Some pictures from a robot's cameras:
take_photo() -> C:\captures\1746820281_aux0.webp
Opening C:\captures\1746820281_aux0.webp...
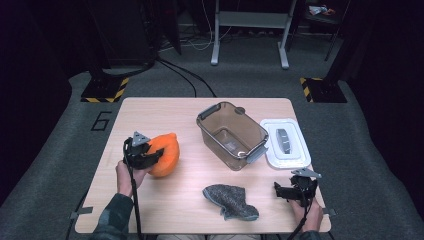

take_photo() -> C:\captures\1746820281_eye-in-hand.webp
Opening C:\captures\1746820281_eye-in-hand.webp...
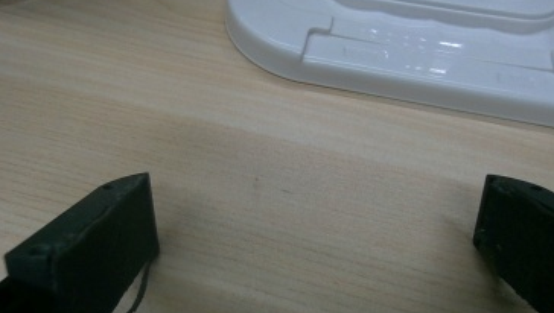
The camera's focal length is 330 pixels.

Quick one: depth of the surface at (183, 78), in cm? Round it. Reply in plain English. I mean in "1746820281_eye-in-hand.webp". The surface at (183, 78) sits about 13 centimetres away.
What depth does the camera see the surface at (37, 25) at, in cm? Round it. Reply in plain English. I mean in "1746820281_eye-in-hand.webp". The camera is 14 centimetres from the surface at (37, 25).
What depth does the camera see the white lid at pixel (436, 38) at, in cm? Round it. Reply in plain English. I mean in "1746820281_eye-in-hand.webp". Close to 12 centimetres.
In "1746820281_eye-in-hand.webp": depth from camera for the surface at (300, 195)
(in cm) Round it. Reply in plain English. Around 10 centimetres.
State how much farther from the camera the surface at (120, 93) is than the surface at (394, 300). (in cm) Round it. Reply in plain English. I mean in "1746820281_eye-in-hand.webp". It's 3 centimetres deeper.
